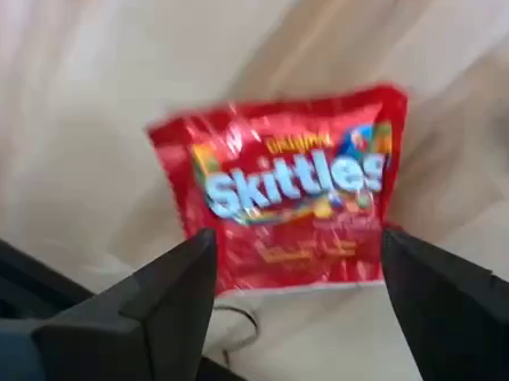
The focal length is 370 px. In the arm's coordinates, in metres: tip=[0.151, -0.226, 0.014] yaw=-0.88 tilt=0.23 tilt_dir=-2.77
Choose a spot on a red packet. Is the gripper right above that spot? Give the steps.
Red packet: at (280, 165)
Where the gripper would land: (301, 224)
Error right in the image ≈ -0.007 m
Error up in the image ≈ 0.020 m
Image right, in the arm's axes = (cos(yaw), sin(yaw)) = (cos(-0.88), sin(-0.88)) = (0.637, -0.771)
Image up, in the arm's axes = (-sin(yaw), cos(yaw)) = (0.771, 0.637)
Move = error right × image right + error up × image up = -0.007 × (0.637, -0.771) + 0.020 × (0.771, 0.637) = (0.011, 0.018) m
Goal = tip + move = (0.151, -0.226) + (0.011, 0.018) = (0.162, -0.208) m
Distance to move = √(0.011² + 0.018²) = 0.021 m
Lined up (within 0.02 m)? 0.021 ≥ 0.02, so no
